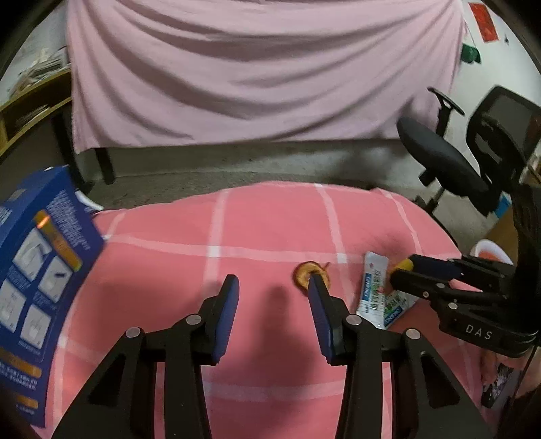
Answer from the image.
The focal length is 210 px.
Which one's further back, the surface at x=170, y=157 or the pink cloth at x=271, y=236?
A) the pink cloth at x=271, y=236
B) the surface at x=170, y=157
B
Does the surface at x=96, y=195 sit beyond the 40 centimeters mark from the camera?
A) No
B) Yes
B
The surface at x=197, y=59 — depth?
A) 53.8 centimeters
B) 108.1 centimeters
A
What's the distance to the surface at x=303, y=142 from the camera position?
A) 356.9 centimeters
B) 183.5 centimeters
C) 94.4 centimeters
C
Camera-to-surface at x=306, y=233 range?
A) 7.8 centimeters
B) 5.2 centimeters
C) 17.5 centimeters
D) 11.7 centimeters
C
For the surface at x=282, y=168 and the surface at x=396, y=374, whose distance to the camera is larger?
A) the surface at x=396, y=374
B) the surface at x=282, y=168
B
Give the 3D distance separating the surface at x=306, y=233 and the pink cloth at x=271, y=236.
A) 3.1 centimeters
B) 6.7 centimeters
C) 1.5 centimeters
D) 0.7 centimeters
A
